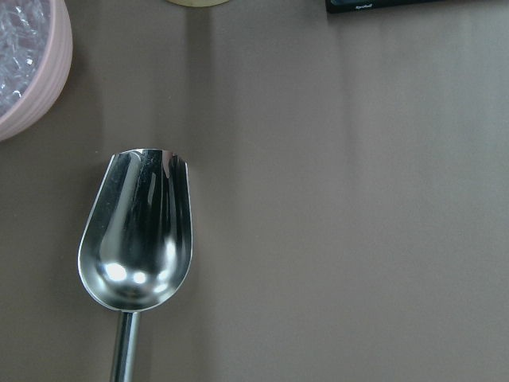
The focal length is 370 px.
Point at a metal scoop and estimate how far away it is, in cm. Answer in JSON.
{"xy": [135, 252], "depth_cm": 33.2}
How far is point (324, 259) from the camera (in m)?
0.363
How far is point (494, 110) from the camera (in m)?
0.369
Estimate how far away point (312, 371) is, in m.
0.360
